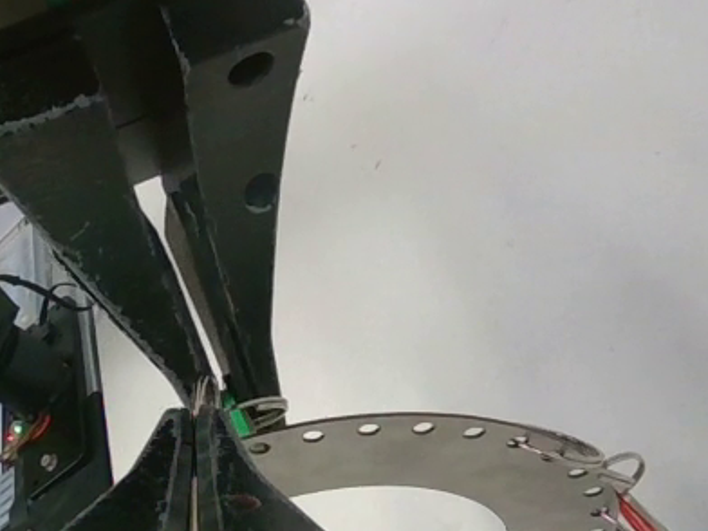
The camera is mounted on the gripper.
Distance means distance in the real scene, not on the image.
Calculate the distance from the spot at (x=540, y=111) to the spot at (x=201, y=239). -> 38.1 cm
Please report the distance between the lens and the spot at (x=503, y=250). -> 45.8 cm
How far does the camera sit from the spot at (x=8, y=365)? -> 59.9 cm
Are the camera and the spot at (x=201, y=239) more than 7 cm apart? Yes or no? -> Yes
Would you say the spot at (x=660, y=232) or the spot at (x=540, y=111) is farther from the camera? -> The spot at (x=540, y=111)
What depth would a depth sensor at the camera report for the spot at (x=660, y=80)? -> 46.6 cm
